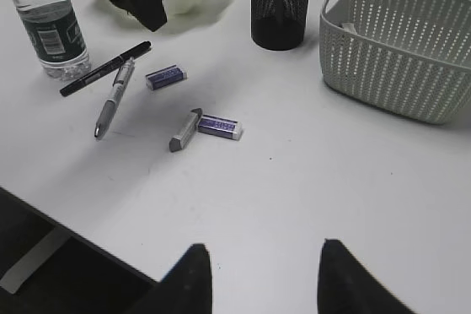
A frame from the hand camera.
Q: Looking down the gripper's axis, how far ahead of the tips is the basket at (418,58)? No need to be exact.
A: about 34cm
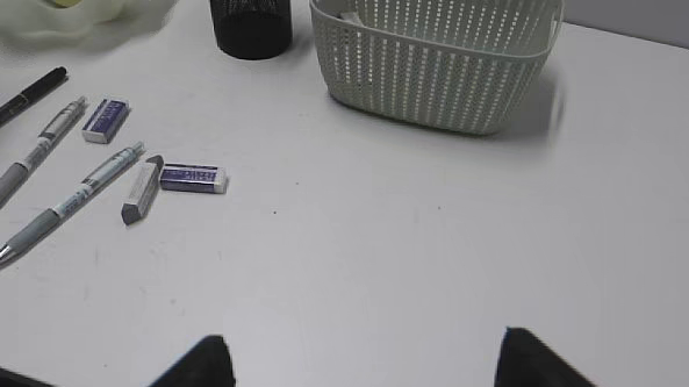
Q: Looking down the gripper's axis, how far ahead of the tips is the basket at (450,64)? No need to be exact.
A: about 37cm
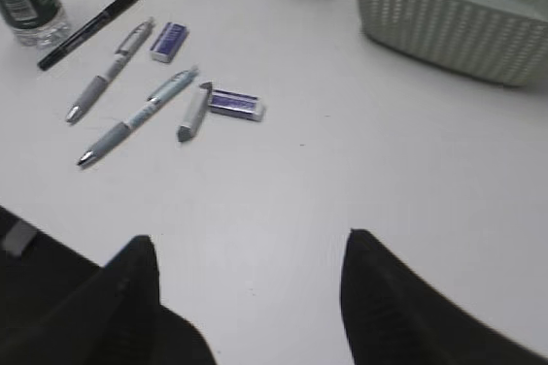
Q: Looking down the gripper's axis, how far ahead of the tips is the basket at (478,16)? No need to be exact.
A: about 29cm
